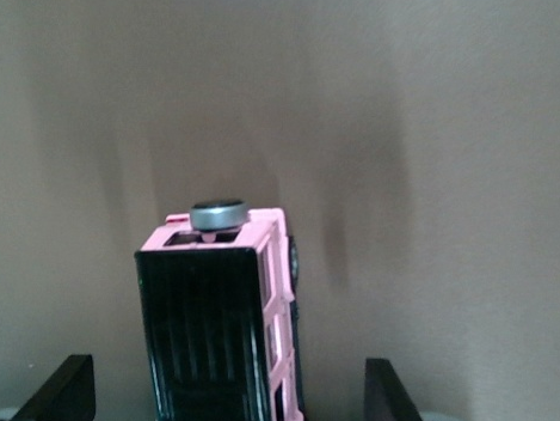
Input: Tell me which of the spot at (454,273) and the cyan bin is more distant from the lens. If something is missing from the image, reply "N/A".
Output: N/A
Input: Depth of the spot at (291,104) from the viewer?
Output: It's roughly 18.9 centimetres from the lens.
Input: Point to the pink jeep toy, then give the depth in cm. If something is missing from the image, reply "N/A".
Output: (233,329), 15.0 centimetres
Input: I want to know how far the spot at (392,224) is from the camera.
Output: Approximately 19.0 centimetres.
